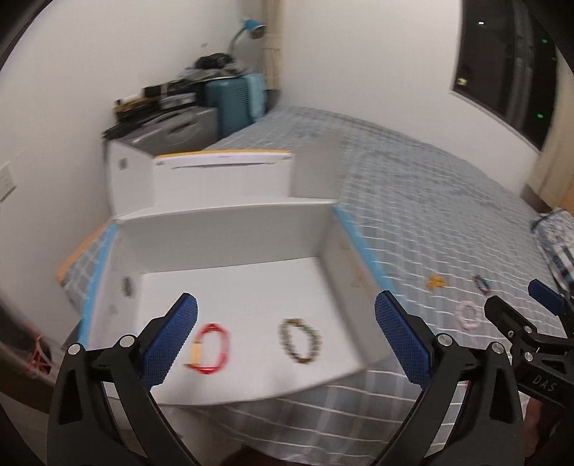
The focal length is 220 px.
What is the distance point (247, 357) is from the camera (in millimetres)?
261

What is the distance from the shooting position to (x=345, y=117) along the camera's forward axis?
1059 millimetres

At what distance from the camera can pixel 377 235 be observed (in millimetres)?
476

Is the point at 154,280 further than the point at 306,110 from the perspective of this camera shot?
No

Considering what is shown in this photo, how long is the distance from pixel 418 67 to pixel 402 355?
1.321 m

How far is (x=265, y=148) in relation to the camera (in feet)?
2.544

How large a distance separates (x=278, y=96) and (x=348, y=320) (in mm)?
1301

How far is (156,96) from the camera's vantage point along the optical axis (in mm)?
619

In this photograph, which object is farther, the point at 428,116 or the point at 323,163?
the point at 428,116

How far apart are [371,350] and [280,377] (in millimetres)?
126

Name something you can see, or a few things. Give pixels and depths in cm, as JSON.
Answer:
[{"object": "white box", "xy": [230, 229], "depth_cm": 31.8}]

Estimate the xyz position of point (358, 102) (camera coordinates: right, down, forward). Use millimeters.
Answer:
(406, -739, 1017)

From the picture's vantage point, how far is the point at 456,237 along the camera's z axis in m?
0.527

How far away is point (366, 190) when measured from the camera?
2.125ft

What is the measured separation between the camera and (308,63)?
957 mm

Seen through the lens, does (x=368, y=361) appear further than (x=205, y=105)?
No

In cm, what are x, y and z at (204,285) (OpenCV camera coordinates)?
(-13.2, 8.0, 33.5)

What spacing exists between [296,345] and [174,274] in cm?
23.1
